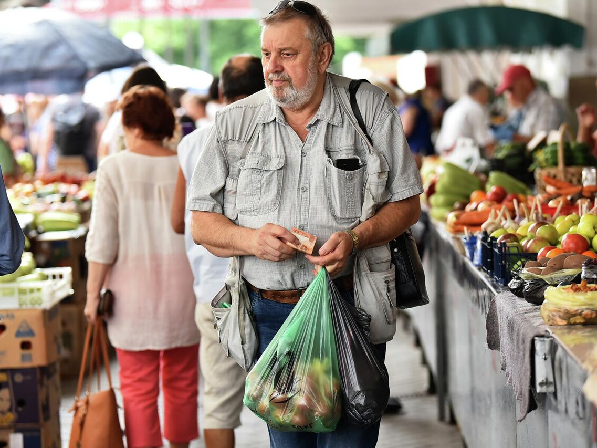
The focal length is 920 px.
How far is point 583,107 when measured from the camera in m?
7.64

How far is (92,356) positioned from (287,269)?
1768 millimetres

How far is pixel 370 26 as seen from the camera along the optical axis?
28571mm

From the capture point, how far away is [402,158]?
3204 mm

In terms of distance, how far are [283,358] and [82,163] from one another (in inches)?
407

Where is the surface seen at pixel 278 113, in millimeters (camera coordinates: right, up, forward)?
(-71, 386, 3211)

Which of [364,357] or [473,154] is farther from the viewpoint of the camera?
[473,154]

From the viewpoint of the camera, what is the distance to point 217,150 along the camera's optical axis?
3245mm

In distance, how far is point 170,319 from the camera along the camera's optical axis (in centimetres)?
472

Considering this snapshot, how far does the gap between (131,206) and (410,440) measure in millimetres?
2199

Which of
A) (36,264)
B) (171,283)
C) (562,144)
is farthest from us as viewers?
(36,264)

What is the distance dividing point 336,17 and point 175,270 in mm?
17843

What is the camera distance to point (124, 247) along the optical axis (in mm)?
4700

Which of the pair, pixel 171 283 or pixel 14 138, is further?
pixel 14 138

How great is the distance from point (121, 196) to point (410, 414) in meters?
2.53

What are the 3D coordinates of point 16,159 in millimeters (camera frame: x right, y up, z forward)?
(-3456, 785, 11276)

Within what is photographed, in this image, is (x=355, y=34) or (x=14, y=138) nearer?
(x=14, y=138)

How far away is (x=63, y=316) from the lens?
712 centimetres

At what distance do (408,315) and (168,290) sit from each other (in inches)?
188

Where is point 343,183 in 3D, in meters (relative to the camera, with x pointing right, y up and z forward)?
(0.15, 0.14, 3.13)

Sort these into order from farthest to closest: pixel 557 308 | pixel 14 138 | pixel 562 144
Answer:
1. pixel 14 138
2. pixel 562 144
3. pixel 557 308

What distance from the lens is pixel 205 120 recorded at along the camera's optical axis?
10.7 metres

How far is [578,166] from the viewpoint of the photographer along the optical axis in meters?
5.89
